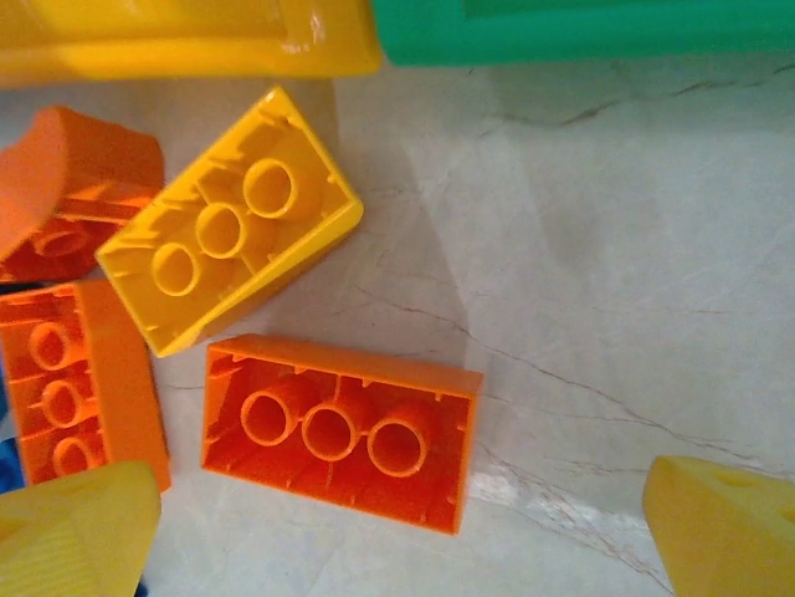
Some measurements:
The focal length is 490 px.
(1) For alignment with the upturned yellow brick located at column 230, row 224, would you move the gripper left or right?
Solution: left
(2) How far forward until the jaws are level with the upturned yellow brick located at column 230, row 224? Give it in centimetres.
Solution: 4.4 centimetres
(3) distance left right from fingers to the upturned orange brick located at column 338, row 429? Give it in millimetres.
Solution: 14 millimetres left
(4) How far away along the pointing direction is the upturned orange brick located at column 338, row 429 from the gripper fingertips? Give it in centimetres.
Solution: 2.2 centimetres
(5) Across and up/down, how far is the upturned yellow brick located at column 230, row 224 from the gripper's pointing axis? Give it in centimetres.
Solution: 4.0 centimetres left, 3.7 centimetres up
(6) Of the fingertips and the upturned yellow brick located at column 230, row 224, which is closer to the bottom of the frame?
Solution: the fingertips
